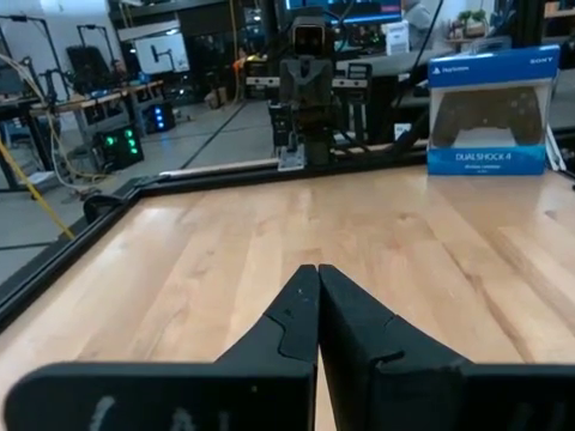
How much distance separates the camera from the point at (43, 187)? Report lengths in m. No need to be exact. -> 4.26 m
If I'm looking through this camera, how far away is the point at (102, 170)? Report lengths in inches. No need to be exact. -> 181 in
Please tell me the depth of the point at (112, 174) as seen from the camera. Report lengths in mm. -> 4456 mm
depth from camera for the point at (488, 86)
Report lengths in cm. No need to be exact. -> 59 cm
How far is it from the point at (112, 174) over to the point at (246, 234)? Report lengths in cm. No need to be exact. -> 440 cm
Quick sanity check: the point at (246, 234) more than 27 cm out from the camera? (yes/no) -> yes
